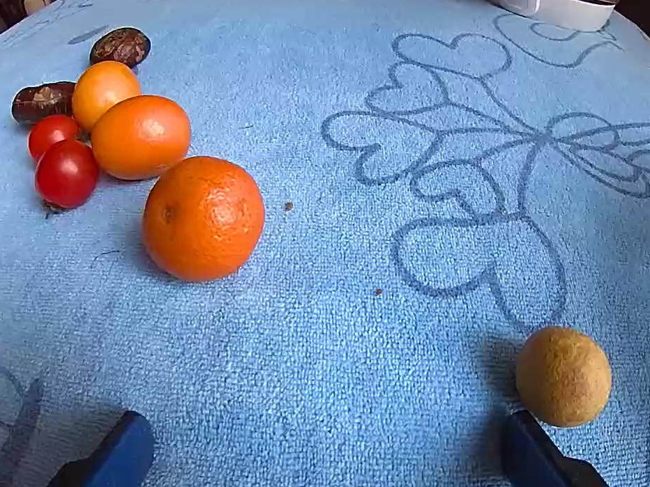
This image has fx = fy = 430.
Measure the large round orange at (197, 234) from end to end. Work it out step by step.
Actual size ~ 3.7 cm
Edges: (183, 279), (222, 160)
Apparent size = sqrt((222 - 183)**2 + (279 - 160)**2) = 125 px
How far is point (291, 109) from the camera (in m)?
0.185
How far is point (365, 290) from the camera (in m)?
0.130
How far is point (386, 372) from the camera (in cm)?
11.5
